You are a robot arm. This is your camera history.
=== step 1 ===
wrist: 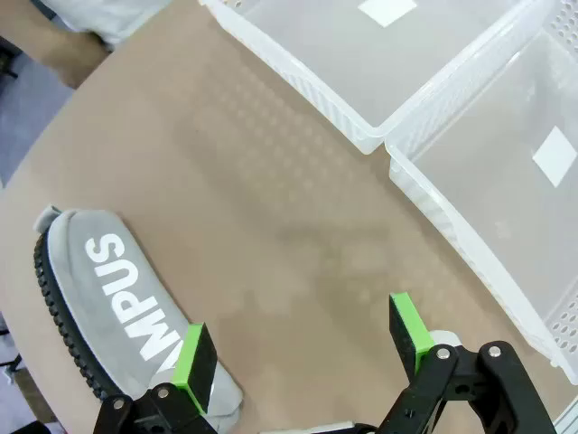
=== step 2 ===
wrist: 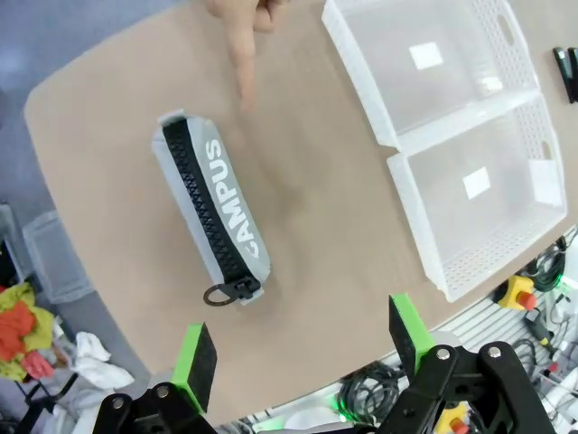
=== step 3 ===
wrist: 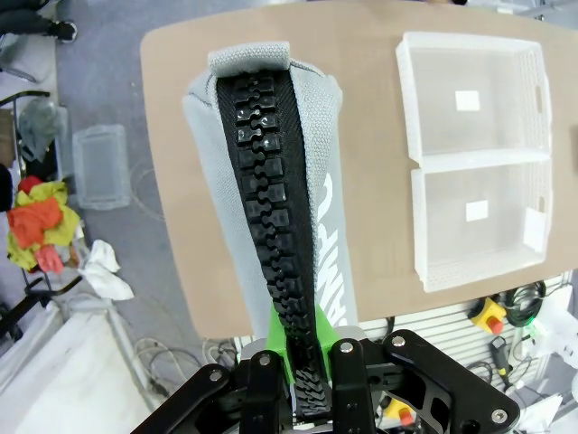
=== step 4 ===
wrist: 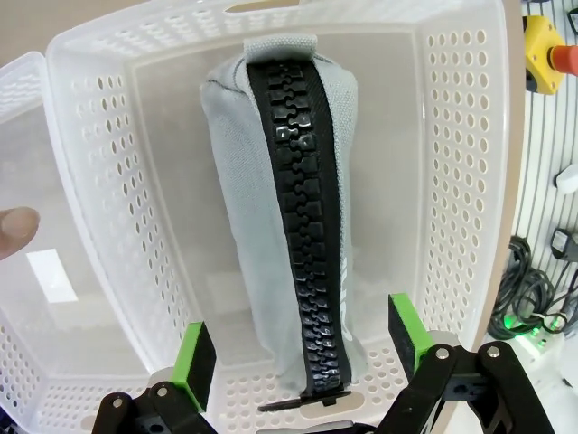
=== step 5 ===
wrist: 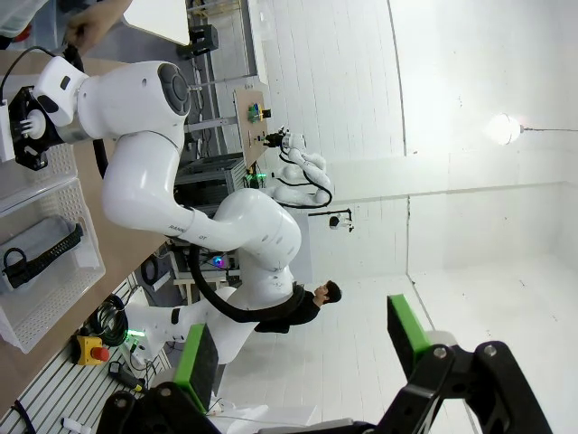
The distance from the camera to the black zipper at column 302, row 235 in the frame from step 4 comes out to 14.4 cm.
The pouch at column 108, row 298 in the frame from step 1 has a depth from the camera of 19.1 cm.
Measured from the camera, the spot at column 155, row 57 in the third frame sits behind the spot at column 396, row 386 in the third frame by 34.8 cm.
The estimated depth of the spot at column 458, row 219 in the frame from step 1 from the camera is 17.0 cm.
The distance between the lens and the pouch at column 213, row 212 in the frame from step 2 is 31.3 cm.
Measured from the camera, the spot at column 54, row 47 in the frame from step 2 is 88.6 cm away.
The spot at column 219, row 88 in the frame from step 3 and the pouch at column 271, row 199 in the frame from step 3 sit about 4.2 cm from each other.
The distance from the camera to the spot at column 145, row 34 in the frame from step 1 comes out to 27.8 cm.
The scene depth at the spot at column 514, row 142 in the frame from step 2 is 45.7 cm.
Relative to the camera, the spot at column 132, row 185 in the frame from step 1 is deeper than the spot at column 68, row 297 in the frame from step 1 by 8.6 cm.
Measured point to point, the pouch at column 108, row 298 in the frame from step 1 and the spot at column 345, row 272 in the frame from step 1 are 16.7 cm apart.
